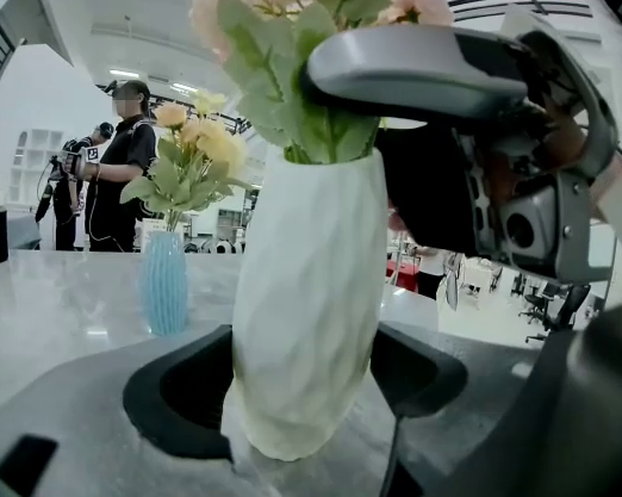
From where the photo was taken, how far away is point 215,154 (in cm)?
19.1

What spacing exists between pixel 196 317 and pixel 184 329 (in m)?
0.04

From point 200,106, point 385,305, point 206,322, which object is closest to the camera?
point 200,106

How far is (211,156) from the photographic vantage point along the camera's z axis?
19.1 centimetres

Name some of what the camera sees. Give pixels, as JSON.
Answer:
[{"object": "white faceted vase", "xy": [309, 296]}]

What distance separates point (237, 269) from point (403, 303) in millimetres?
433

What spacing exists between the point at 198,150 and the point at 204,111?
53 mm

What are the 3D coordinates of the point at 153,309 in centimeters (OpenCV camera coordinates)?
(-17.7, 7.2, 15.9)

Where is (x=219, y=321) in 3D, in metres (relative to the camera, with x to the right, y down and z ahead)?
(-0.129, 0.106, 0.232)

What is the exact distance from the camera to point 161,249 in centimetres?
15.8

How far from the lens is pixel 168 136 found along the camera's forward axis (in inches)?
6.46

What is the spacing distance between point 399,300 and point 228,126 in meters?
6.11

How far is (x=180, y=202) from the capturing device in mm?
166

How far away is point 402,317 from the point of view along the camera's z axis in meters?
0.32

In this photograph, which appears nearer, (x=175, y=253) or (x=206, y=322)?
(x=175, y=253)

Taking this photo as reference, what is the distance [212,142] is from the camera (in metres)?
0.18

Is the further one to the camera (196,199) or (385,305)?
(385,305)

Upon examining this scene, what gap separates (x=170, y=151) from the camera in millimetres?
168
